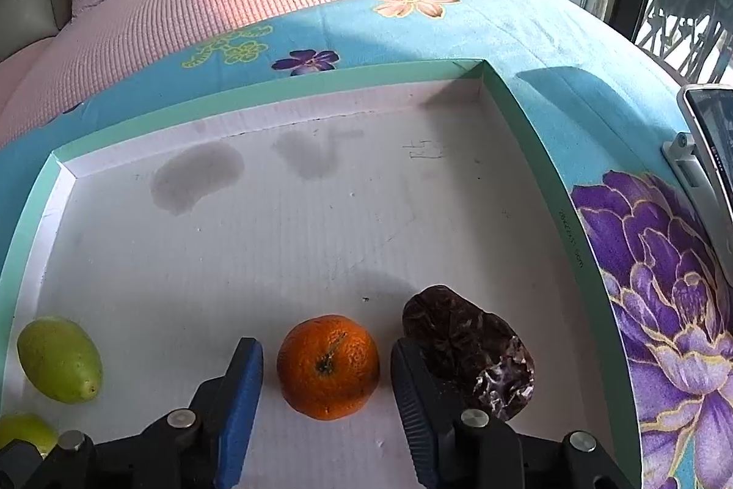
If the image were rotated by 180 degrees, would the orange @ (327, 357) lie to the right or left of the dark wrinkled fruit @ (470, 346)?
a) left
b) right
b)
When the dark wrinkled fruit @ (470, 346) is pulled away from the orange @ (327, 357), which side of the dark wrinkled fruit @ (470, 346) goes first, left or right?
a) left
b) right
b)
